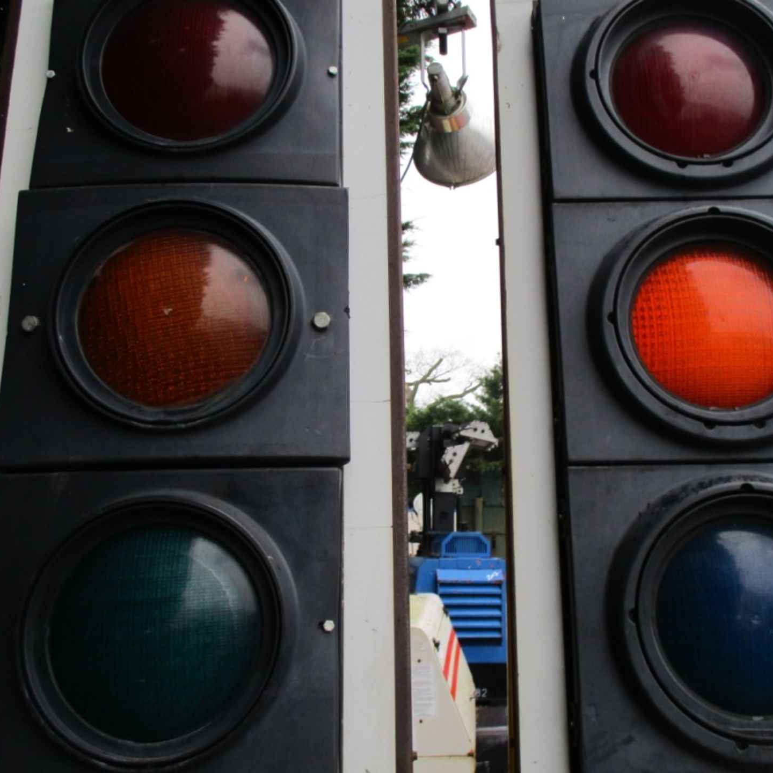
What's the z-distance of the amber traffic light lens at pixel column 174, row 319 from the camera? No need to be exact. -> around 115 centimeters
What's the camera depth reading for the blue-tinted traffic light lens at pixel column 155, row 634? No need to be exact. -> around 107 centimeters
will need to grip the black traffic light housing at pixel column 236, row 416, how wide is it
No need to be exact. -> around 36 centimeters
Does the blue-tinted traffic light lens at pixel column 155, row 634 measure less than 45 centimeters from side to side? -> yes
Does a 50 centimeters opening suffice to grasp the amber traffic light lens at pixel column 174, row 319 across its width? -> yes
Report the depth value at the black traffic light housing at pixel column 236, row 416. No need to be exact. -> around 113 centimeters
